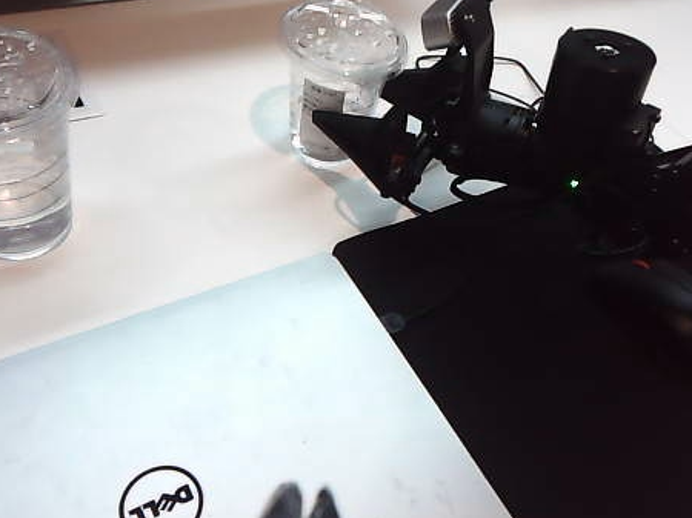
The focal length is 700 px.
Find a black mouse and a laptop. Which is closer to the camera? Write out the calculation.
Black mouse: pixel (671, 309), depth ≈ 50.0 cm
Laptop: pixel (109, 461), depth ≈ 36.3 cm
Compare the depths: 36.3 < 50.0
Answer: laptop
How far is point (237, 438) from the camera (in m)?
0.384
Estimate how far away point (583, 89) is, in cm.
43.3
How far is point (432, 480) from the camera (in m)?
0.390
